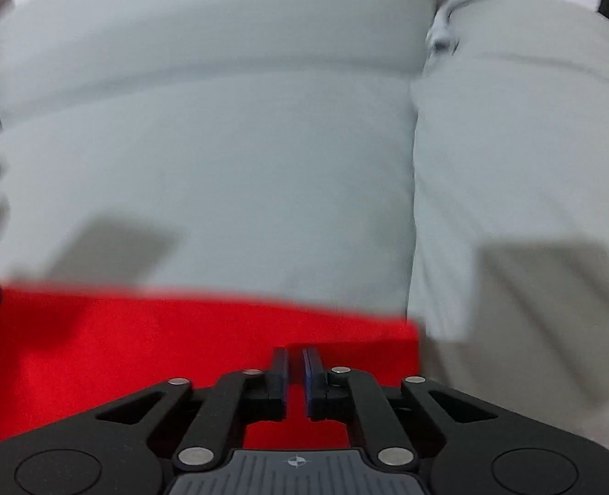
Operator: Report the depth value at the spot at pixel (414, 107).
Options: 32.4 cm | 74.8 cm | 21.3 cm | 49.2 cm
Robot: 32.4 cm
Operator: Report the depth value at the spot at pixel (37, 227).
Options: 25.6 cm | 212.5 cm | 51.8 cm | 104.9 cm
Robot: 25.6 cm
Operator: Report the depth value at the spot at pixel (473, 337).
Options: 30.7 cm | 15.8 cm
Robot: 15.8 cm
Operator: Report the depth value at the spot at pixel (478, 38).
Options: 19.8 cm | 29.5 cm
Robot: 29.5 cm
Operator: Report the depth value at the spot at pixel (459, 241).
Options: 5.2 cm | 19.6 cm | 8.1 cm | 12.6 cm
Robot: 19.6 cm
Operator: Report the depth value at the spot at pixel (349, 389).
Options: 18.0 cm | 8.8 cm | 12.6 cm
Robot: 8.8 cm
